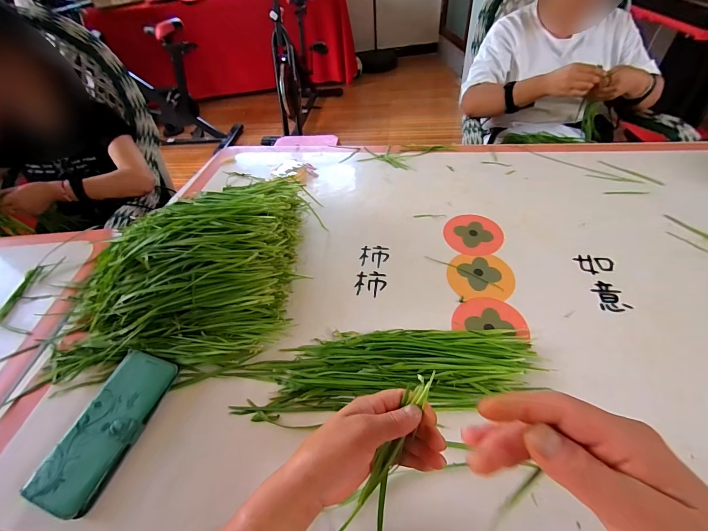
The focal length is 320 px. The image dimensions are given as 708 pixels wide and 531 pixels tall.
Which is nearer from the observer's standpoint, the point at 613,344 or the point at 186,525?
the point at 186,525

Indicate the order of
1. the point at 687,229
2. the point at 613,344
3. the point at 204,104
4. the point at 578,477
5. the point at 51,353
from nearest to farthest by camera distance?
the point at 578,477, the point at 613,344, the point at 51,353, the point at 687,229, the point at 204,104

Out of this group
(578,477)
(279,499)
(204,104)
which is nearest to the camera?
(578,477)

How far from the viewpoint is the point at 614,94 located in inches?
31.58

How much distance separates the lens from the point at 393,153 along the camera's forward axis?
72.8 cm

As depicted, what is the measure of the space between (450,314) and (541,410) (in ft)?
0.88

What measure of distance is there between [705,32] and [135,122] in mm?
2097

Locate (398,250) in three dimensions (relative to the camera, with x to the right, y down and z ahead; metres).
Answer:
(0.072, -0.024, 0.521)

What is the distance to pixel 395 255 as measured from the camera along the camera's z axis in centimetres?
51.5

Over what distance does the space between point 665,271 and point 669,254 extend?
0.04 m

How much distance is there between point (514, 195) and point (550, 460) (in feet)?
1.75

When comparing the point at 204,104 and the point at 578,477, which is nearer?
the point at 578,477

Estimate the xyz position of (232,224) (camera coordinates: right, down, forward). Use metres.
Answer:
(-0.168, -0.057, 0.440)

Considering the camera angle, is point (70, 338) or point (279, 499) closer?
point (279, 499)

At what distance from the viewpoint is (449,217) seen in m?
0.56

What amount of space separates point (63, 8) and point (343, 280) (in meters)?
2.42

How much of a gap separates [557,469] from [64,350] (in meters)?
0.56

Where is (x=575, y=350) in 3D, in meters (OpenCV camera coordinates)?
(0.270, 0.104, 0.389)

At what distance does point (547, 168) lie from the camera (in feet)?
2.08

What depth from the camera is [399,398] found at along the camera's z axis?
0.29 m

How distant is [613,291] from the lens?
43.6 centimetres

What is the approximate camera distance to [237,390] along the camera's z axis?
389mm

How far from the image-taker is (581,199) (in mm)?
562
